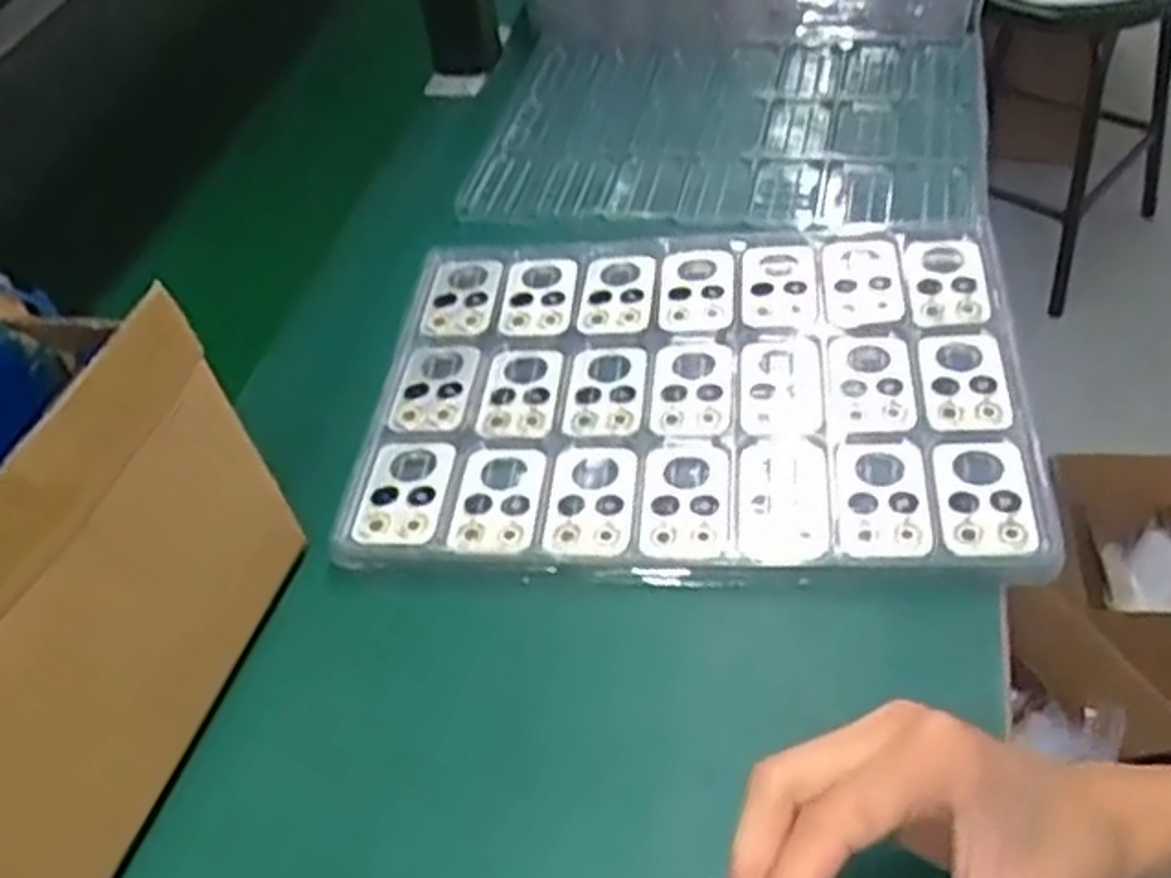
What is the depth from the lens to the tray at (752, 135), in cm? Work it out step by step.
Opposite edges: (481, 149), (986, 149)
Actual size parallel to the image plane ~ 32.5 cm
Size in pixels = 986 - 481 = 505 px
Focal length ~ 1100 px
Distance = focal length * actual size / size in pixels = 1100 * 32.5 / 505 = 70.8 cm
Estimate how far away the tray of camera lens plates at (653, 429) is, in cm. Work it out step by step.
Opposite edges: (336, 514), (1055, 505)
Actual size parallel to the image plane ~ 35.5 cm
Size in pixels = sqrt((1055 - 336)**2 + (514 - 505)**2) = 719 px
Distance = focal length * actual size / size in pixels = 1100 * 35.5 / 719 = 54.3 cm
